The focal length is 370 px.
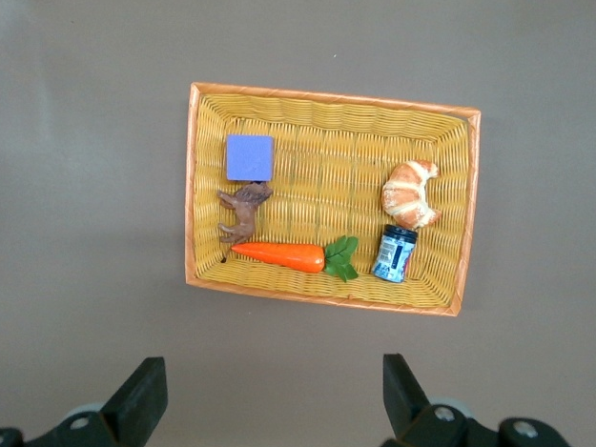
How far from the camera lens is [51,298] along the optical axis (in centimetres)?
60.7

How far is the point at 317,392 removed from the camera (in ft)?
1.951

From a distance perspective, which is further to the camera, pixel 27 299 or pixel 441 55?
pixel 27 299

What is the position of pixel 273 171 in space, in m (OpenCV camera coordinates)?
(-0.038, -0.080, 0.565)

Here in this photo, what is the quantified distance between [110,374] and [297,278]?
361mm

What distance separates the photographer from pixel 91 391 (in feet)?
2.020

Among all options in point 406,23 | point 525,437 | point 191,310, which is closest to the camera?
point 525,437

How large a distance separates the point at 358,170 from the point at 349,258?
13.6 centimetres

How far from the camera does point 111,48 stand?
1.859ft

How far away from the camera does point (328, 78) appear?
55.2cm

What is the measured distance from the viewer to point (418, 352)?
0.581 m

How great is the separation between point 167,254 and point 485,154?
515 mm

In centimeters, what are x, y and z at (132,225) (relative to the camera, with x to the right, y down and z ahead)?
(-26.5, 0.3, 58.9)

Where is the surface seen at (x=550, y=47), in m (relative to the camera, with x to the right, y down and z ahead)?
(0.367, -0.256, 0.530)

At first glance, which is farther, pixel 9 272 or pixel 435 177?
pixel 9 272

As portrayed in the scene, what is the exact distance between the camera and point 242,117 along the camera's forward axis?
551 millimetres

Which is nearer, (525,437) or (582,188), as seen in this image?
(525,437)

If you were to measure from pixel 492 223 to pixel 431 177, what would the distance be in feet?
0.407

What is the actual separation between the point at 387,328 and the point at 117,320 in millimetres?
438

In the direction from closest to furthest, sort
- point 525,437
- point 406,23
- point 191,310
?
point 525,437 → point 406,23 → point 191,310

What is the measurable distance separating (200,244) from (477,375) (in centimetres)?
47.7

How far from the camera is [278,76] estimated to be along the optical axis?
55.6 centimetres

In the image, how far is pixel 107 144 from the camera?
0.580m
